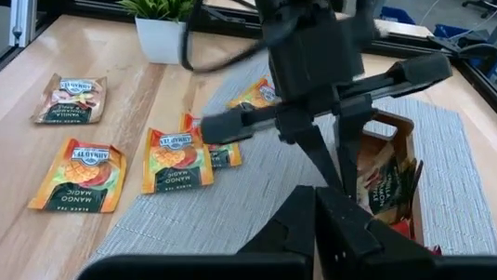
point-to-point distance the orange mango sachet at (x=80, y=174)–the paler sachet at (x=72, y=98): 12.0 cm.
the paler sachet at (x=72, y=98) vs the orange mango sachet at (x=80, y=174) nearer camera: The orange mango sachet.
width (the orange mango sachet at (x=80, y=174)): 6.7 cm.
